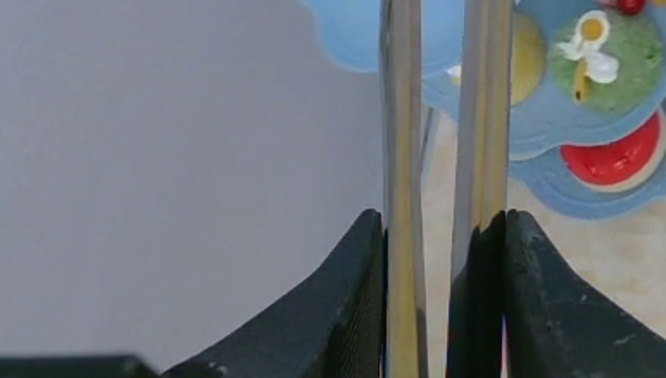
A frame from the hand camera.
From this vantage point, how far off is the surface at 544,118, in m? About 0.39 m.
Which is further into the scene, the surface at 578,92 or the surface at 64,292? The surface at 64,292.
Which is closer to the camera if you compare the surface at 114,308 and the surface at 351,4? The surface at 351,4.
